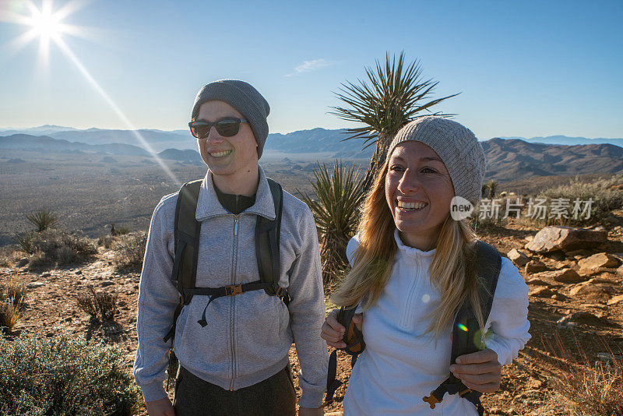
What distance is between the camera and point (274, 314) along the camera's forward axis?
1.61 m

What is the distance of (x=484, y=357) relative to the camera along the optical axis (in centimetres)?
112

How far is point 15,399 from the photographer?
209cm

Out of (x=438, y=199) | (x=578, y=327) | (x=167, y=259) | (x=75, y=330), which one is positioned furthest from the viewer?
(x=75, y=330)

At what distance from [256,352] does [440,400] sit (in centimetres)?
82

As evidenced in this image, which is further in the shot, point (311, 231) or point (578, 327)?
point (578, 327)

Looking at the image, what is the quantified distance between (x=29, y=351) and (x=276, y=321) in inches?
85.3

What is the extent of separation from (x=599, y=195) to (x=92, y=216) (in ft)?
127

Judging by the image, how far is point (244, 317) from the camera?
154cm

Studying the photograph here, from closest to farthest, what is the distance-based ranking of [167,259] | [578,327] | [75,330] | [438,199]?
[438,199] < [167,259] < [578,327] < [75,330]

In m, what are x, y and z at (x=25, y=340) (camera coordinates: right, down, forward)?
(-2.34, 1.08, 2.71)

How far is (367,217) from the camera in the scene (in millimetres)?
1673

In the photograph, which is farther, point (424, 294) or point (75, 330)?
point (75, 330)

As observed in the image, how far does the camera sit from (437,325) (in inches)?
49.4

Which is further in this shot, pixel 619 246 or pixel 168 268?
pixel 619 246

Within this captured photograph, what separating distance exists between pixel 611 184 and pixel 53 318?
17110 millimetres

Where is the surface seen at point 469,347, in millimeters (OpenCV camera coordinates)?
(546, 479, 1142)

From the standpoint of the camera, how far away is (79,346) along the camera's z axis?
2854 mm

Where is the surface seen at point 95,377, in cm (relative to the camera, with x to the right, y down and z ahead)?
(-168, 132, 257)

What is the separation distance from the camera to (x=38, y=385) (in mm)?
2314

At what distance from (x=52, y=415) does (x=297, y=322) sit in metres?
1.90

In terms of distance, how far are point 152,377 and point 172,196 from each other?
897mm

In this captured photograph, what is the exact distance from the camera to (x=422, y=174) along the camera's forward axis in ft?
4.43
